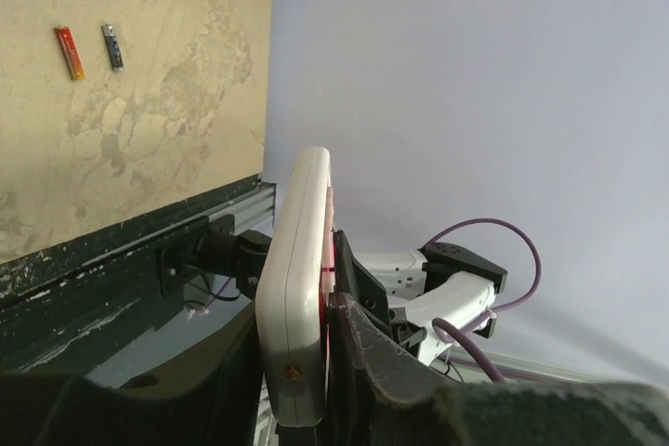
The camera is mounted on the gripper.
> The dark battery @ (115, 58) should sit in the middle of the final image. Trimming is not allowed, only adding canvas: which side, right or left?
Left.
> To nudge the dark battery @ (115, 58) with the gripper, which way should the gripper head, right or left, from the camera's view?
Left.
